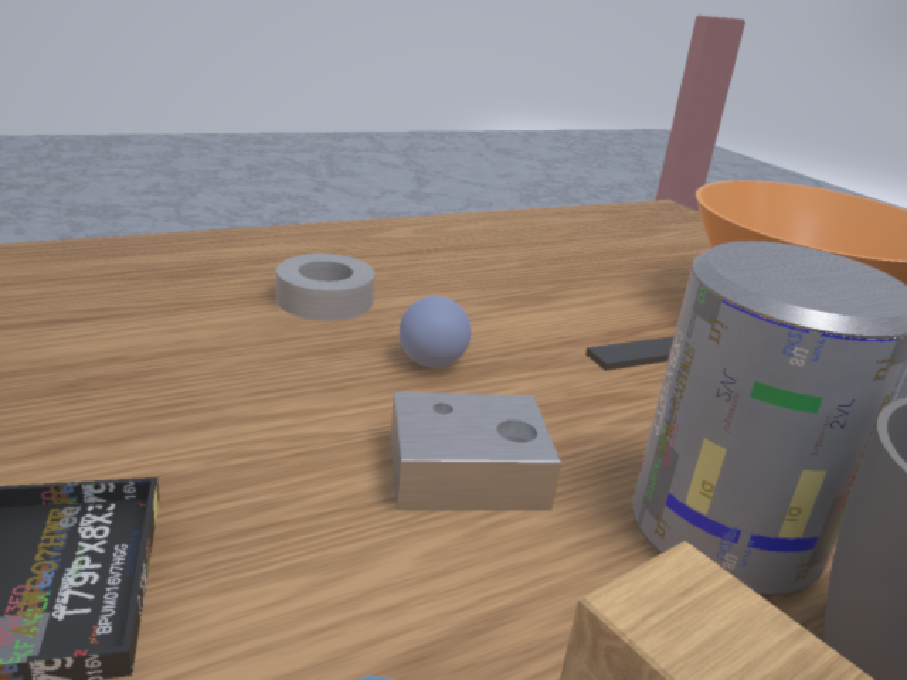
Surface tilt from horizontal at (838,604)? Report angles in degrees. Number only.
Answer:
81
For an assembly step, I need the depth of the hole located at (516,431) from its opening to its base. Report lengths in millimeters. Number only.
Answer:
8
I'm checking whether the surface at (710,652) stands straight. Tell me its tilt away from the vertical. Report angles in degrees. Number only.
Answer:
90
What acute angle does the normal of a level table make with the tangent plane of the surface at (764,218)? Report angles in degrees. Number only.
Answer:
30
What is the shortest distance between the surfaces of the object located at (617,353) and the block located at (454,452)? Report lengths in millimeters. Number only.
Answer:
89
